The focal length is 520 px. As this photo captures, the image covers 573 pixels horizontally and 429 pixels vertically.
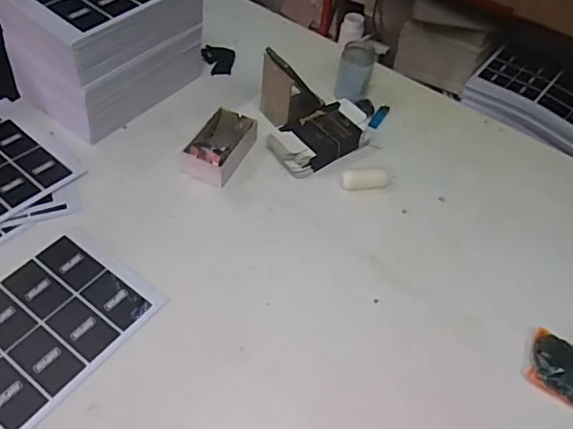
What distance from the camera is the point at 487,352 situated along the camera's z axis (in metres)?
0.86

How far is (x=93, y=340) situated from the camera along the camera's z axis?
0.83 metres

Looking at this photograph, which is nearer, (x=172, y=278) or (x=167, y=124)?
(x=172, y=278)

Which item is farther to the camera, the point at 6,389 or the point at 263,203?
the point at 263,203

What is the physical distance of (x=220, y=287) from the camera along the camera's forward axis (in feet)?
3.04

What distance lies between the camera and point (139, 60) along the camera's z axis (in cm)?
108.5

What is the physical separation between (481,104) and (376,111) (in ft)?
3.13

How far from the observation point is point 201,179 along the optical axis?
1065 mm

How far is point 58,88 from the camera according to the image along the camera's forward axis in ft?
3.50

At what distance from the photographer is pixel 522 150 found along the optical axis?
1237 millimetres

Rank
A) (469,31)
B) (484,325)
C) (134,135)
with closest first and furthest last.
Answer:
(484,325)
(134,135)
(469,31)

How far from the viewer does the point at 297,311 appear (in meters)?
0.91

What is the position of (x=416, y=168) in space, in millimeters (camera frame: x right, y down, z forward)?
(293, -104, 1175)

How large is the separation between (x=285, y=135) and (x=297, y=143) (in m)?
0.03

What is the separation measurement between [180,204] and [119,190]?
0.408 feet

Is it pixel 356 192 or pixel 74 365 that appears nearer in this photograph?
pixel 74 365

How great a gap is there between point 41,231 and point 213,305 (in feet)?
1.15

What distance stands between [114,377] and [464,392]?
21.50 inches

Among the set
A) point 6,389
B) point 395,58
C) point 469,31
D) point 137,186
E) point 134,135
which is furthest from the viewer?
point 395,58

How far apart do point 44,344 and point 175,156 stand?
1.483 ft

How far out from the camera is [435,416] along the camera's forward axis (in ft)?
2.61

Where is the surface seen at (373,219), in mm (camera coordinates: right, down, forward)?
(179, 10, 1072)

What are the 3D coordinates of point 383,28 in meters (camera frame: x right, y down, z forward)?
(0.440, -0.843, 2.360)
